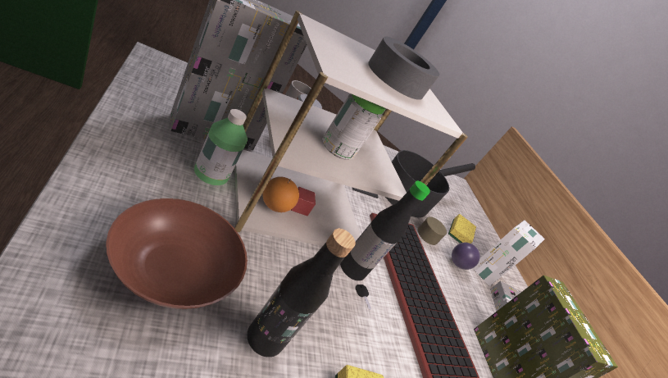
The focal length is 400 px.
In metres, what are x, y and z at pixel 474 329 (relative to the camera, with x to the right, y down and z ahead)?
(0.298, 0.297, 0.856)

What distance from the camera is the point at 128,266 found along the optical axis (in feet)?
1.819

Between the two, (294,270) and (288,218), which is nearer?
(294,270)

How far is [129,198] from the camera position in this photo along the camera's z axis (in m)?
0.653

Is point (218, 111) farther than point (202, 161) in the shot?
Yes

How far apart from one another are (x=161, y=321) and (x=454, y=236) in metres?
0.795

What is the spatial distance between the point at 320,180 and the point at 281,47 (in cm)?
32.9

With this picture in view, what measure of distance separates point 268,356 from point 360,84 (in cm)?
41.4

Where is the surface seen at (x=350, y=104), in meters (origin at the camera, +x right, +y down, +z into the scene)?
(0.028, -0.145, 0.690)

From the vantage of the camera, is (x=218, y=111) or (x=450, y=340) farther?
(x=218, y=111)

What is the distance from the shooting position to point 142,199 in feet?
2.178

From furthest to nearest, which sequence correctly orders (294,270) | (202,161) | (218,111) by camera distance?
(218,111)
(202,161)
(294,270)

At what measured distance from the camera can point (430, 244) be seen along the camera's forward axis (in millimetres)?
1018

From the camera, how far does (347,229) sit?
0.871m

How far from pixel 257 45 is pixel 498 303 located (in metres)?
0.785

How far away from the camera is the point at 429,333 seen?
2.471 feet

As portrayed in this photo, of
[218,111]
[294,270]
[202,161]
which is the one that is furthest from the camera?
[218,111]

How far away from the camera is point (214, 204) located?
739 mm

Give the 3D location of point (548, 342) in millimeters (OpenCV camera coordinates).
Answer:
(375, 267, 704)

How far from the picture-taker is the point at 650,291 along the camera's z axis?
0.860 metres

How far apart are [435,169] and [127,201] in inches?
20.47

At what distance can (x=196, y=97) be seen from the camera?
31.13 inches

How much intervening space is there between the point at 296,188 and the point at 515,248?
1.828 ft
